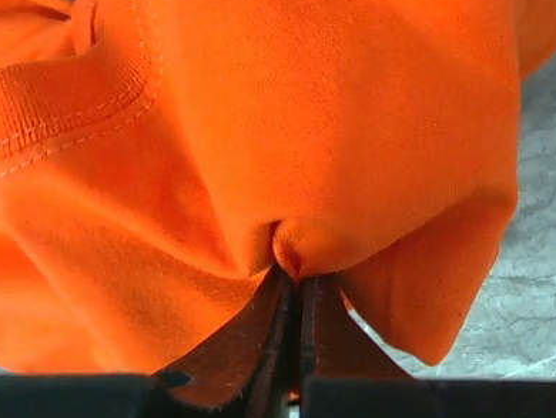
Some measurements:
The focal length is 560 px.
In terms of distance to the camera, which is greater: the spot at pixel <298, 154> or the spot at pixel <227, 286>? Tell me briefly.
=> The spot at pixel <227, 286>.
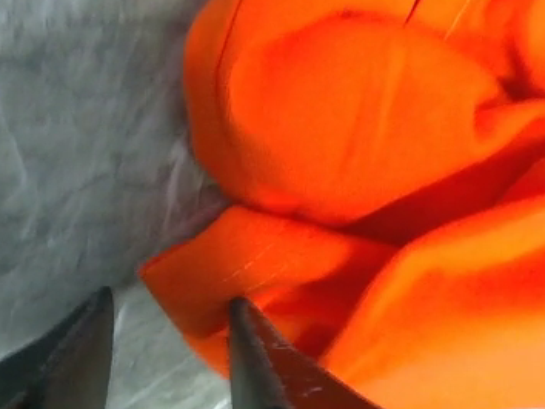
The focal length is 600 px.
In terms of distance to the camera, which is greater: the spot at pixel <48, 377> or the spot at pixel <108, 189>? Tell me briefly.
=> The spot at pixel <108, 189>.
